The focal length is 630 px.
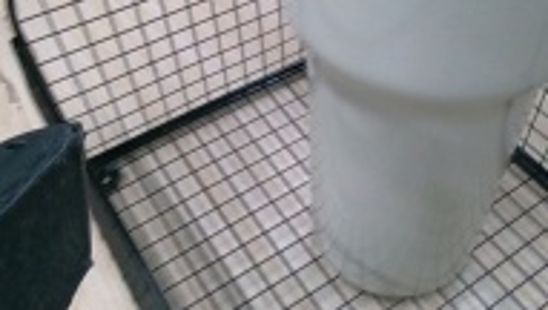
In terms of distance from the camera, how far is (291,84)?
380 mm

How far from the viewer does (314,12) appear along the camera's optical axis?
16.7cm

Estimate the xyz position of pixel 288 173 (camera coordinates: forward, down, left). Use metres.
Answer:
(0.339, 0.009, -0.008)

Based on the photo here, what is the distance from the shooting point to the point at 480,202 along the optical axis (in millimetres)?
231

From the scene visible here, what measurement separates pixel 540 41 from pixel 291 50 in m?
0.260

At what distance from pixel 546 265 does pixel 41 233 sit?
0.911ft

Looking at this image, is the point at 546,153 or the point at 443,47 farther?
the point at 546,153

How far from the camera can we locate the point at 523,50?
15.3 centimetres

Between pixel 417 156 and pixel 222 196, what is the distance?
0.154m

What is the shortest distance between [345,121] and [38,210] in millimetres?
141

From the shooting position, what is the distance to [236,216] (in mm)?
324

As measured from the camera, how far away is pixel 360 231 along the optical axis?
248 millimetres

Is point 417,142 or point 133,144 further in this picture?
point 133,144

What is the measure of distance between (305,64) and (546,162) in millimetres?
149

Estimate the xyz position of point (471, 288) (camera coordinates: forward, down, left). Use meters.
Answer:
(0.293, 0.062, -0.092)

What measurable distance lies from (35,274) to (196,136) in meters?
0.285

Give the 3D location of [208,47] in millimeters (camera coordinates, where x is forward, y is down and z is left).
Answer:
(408, -71, 43)

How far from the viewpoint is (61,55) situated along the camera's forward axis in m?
0.404

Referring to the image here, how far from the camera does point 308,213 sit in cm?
32.3

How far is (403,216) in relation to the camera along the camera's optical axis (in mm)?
228

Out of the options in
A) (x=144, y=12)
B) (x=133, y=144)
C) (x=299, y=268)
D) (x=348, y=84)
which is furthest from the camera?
(x=144, y=12)

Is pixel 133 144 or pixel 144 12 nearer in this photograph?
pixel 133 144

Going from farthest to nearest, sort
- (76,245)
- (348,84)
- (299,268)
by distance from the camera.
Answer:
(299,268), (348,84), (76,245)
